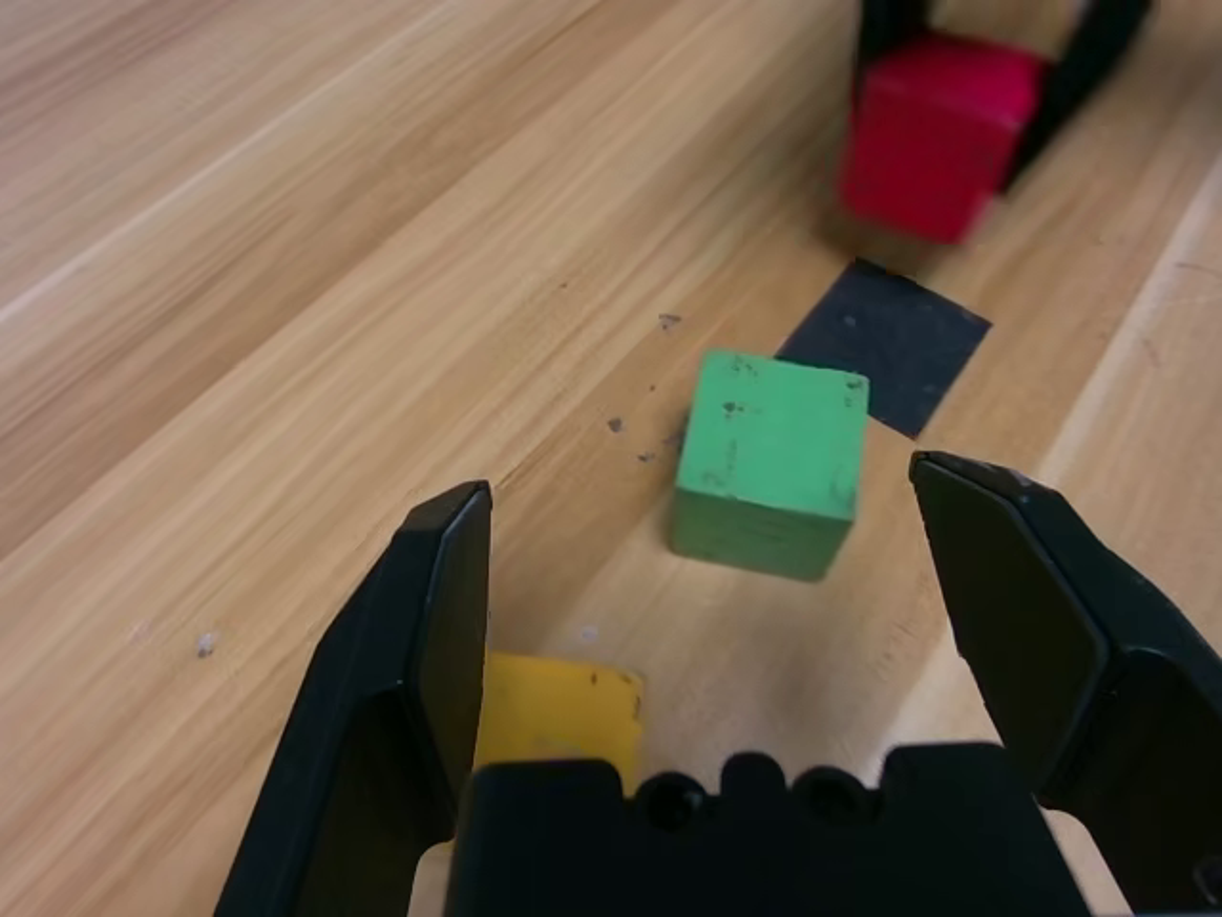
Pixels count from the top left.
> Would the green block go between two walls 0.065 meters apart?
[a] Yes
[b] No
[a] Yes
